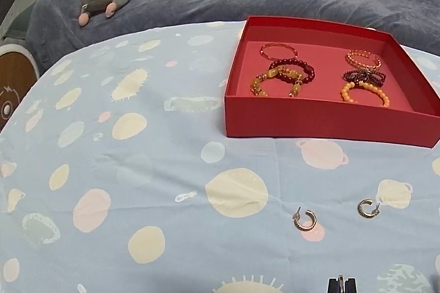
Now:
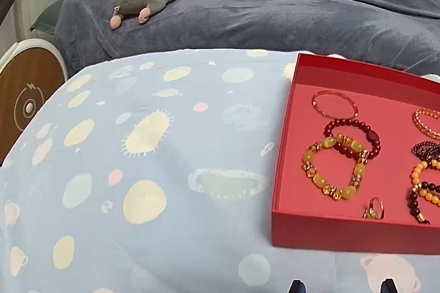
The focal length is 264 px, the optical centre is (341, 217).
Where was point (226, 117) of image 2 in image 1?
[192, 67]
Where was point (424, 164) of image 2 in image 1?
[352, 84]
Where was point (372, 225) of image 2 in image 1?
[297, 102]
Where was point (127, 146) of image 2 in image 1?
[113, 96]
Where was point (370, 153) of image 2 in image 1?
[305, 78]
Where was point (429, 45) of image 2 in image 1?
[374, 11]
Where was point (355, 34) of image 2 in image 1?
[304, 7]
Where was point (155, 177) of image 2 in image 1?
[137, 109]
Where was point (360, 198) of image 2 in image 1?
hidden
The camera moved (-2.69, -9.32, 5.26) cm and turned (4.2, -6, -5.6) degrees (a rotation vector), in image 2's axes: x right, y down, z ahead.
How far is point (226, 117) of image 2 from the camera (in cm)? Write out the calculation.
Same point in image 1: (192, 67)
Lens distortion: too large to triangulate
Estimated depth: about 26.0 cm
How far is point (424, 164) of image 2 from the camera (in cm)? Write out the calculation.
Same point in image 1: (352, 84)
Lens distortion: too large to triangulate
Estimated depth: about 27.6 cm
